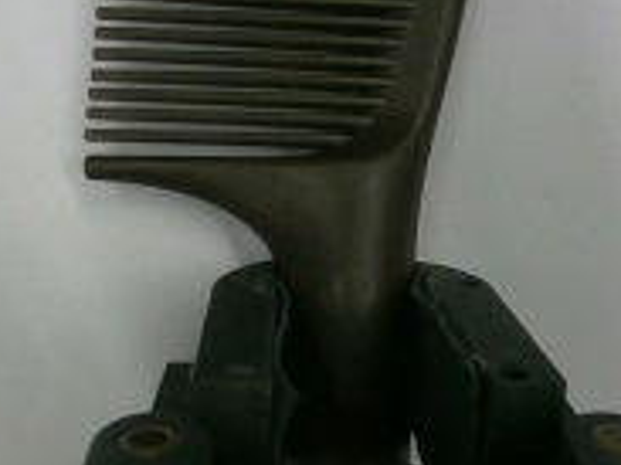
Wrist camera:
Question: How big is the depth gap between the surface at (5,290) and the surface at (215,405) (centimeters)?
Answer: 3.4 cm.

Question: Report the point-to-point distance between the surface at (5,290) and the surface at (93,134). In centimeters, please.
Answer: 2.5 cm.

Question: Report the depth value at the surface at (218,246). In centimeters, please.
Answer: 10.5 cm.

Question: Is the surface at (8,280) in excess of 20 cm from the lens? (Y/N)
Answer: N.

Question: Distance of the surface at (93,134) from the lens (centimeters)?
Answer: 10.1 cm.

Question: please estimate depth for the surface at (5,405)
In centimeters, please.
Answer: 10.2 cm.

